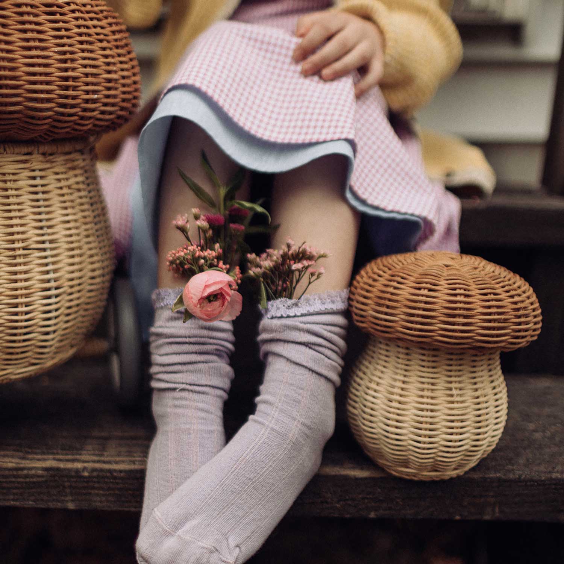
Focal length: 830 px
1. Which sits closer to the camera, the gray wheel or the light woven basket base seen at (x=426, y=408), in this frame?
The light woven basket base.
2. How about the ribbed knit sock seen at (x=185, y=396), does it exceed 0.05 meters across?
Yes.
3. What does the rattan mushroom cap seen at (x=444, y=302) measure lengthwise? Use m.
0.170 meters.
